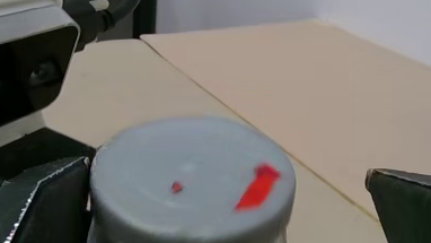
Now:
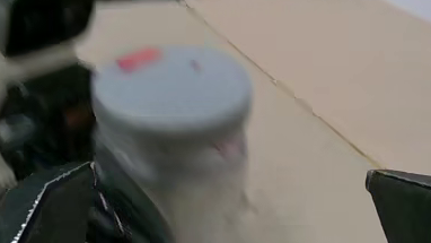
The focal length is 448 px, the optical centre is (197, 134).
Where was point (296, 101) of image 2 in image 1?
[274, 143]
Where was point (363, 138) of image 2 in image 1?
[349, 180]
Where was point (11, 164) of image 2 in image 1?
out of view
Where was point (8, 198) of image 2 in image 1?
on the gripper
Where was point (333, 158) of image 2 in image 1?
[322, 206]
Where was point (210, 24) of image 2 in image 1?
[175, 63]
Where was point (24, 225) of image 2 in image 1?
on the gripper
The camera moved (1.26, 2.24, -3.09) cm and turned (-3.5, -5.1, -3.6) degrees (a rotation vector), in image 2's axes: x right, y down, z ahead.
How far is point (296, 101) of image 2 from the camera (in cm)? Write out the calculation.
Match in image 1: (274, 143)
Lens distortion: small
With the camera's turn undone = (274, 143) rotated by (3.5, 5.1, 3.6) degrees = (316, 122)
Parallax in y = 122 - 101 = 21 px
Pixels from centre = 122 - 134 = -12 px
Depth = (focal length * move down - pixels from centre * move ahead) / parallax = (448 * 2.24 - (-12) * (-3.09)) / 21 = (1003.52 - 37.08) / 21 = 966.44 / 21 = 46.0 cm
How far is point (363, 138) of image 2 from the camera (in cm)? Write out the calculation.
Match in image 1: (349, 180)
Lens distortion: small
With the camera's turn undone = (349, 180) rotated by (3.5, 5.1, 3.6) degrees = (392, 165)
Parallax in x = 392 - 363 = 29 px
Pixels from centre = 392 - 197 = 195 px
Depth = (focal length * move right - pixels from centre * move ahead) / parallax = (448 * 1.26 - 195 * (-3.09)) / 29 = (564.48 - (-602.55)) / 29 = 1167.03 / 29 = 40.2 cm
